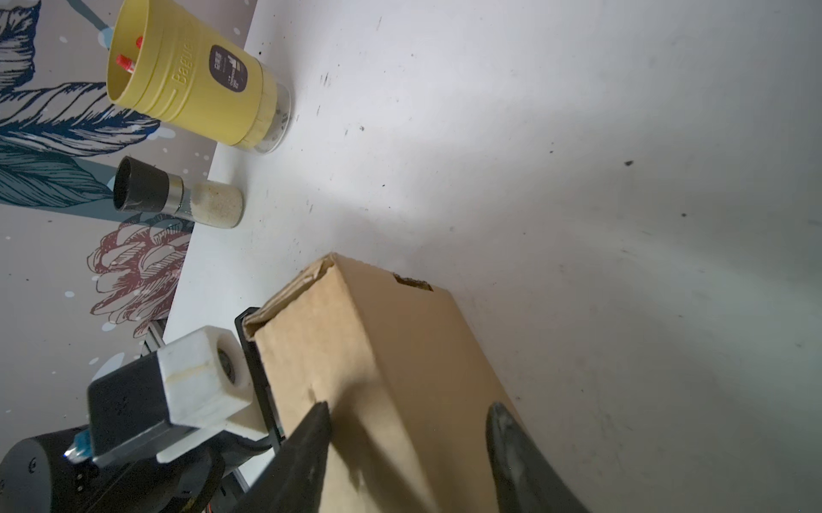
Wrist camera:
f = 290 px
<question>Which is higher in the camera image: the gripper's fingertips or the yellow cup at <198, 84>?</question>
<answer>The yellow cup at <198, 84>.</answer>
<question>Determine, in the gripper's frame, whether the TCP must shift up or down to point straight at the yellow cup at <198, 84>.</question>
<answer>Up.</answer>
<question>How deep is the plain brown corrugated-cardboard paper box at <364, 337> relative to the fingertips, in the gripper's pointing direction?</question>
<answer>1.4 cm.</answer>
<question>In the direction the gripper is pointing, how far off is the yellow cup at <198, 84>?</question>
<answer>28.0 cm.</answer>
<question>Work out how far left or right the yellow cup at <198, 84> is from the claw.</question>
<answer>21.5 cm left.</answer>
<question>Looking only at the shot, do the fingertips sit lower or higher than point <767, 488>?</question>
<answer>Higher.</answer>
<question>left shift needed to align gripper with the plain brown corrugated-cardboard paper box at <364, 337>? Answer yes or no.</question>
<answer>Yes.</answer>
